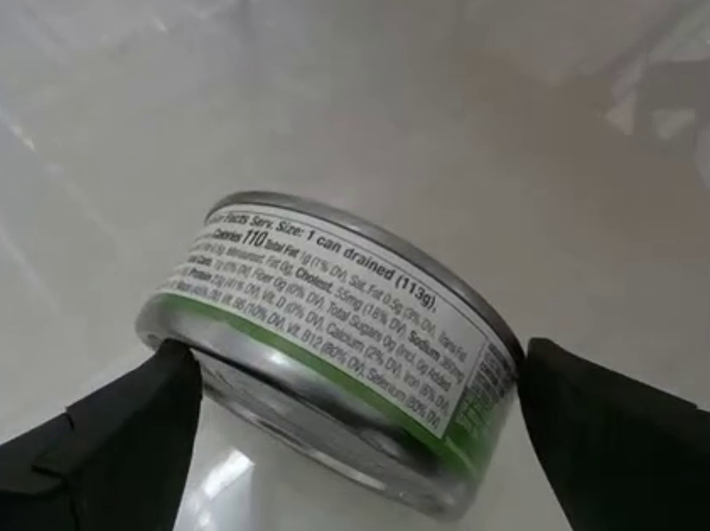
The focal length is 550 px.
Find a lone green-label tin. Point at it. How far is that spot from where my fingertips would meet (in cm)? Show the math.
Where the fingertips would meet: at (359, 370), depth ≈ 11.0 cm
Lone green-label tin: at (329, 341), depth ≈ 8.9 cm
Forward = object depth - fingertip depth = 8.9 - 11.0 = -2.1 cm
Right of the fingertips ≈ -0.7 cm
Down from the fingertips ≈ -0.8 cm
Distance = √(forward² + right² + down²) = √((-2.1)² + (-0.7)² + (-0.8)²) = 2.4 cm
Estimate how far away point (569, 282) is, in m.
0.20
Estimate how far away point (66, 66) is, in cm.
25.8
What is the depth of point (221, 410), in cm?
17.6
